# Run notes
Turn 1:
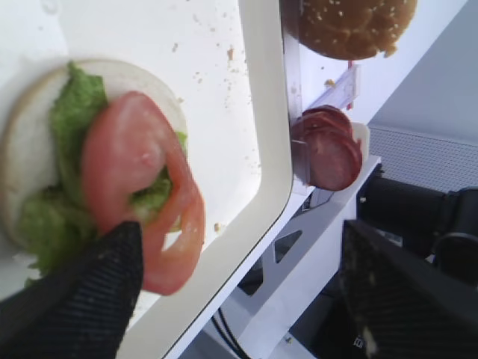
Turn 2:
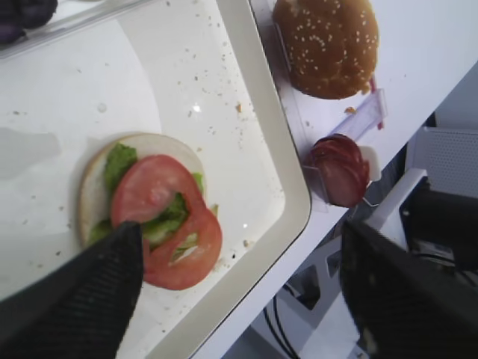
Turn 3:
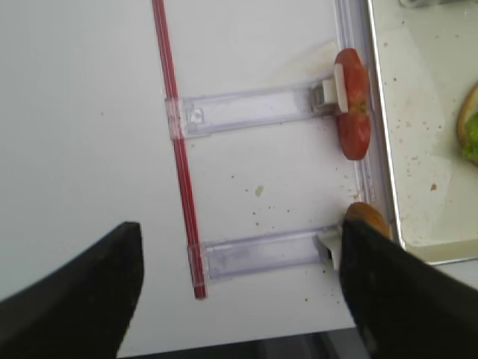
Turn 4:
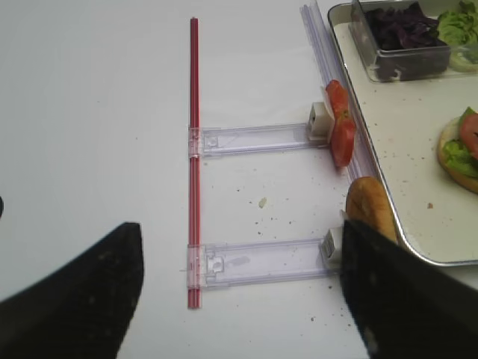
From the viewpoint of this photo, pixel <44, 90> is 463mm away.
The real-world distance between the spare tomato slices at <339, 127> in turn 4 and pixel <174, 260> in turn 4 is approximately 202mm.
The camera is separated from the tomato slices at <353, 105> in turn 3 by 292mm.
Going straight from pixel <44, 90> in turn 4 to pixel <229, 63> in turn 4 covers 236mm.
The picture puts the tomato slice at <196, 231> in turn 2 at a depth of 240mm.
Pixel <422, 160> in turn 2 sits 1957mm from the camera.
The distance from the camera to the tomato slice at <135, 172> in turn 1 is 140mm.
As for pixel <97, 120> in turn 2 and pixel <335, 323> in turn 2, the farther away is pixel <335, 323> in turn 2.
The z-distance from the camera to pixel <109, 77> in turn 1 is 148mm.
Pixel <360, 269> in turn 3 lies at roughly 103mm from the camera.
